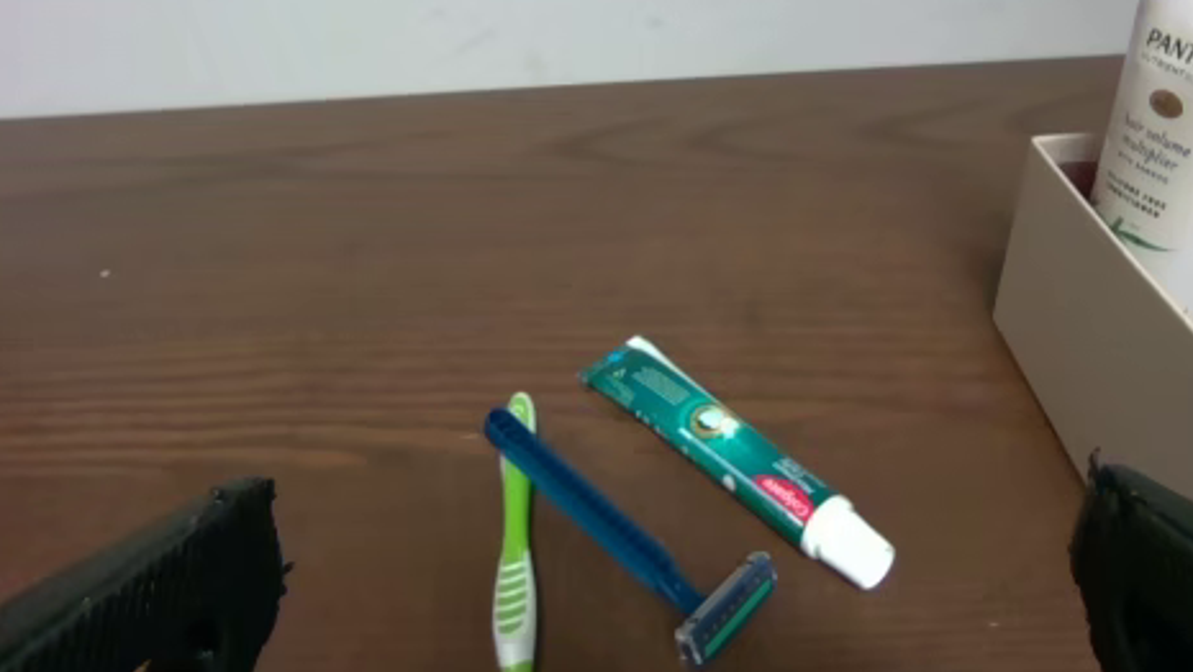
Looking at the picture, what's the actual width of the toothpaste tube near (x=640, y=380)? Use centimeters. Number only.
2.2

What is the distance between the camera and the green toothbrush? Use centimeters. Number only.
25.5

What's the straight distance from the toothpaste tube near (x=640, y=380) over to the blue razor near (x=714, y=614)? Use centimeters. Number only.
10.2

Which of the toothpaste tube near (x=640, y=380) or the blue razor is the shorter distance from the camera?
blue razor

